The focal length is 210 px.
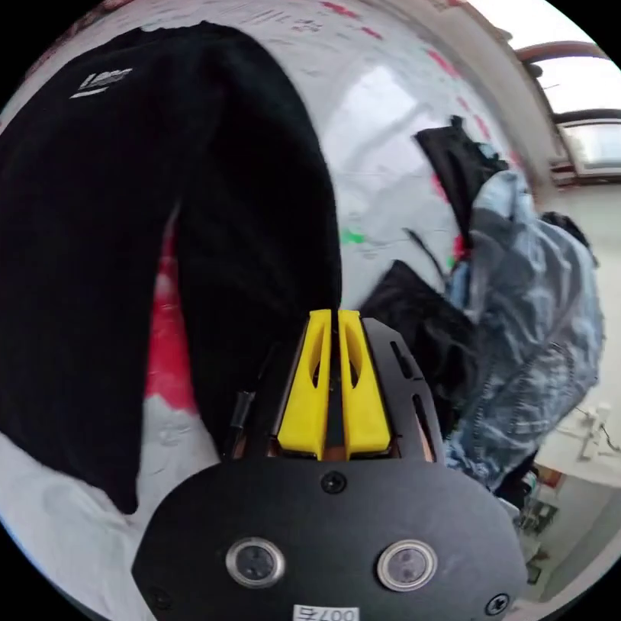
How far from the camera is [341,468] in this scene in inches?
1.80

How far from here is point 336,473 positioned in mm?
46

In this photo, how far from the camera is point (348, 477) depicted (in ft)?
0.143

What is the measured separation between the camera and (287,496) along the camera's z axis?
0.133ft
